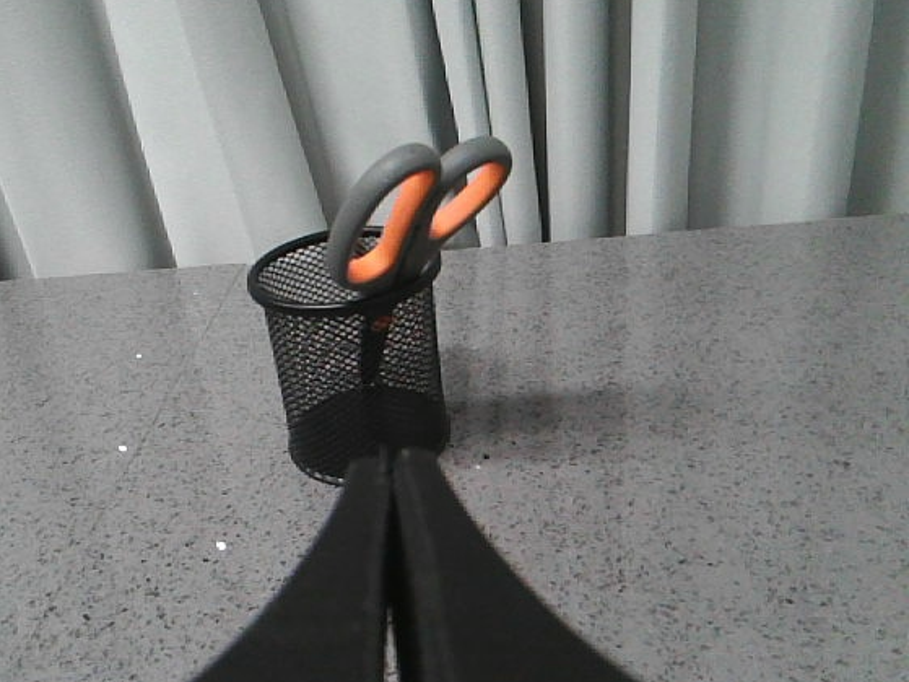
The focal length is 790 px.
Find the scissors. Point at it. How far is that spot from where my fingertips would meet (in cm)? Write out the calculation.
Where the fingertips would meet: at (399, 515), depth ~ 11.7 cm
Scissors: at (418, 225), depth ~ 30.3 cm
Ahead = object depth - fingertip depth = 30.3 - 11.7 = 18.6 cm
Right of the fingertips ~ 0.8 cm
Down from the fingertips ~ -6.0 cm
Distance = sqrt(ahead**2 + right**2 + down**2) = sqrt(18.6**2 + 0.8**2 + (-6.0)**2) = 19.6 cm
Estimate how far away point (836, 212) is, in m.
0.592
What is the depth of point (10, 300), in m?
0.605
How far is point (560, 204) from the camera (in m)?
0.615
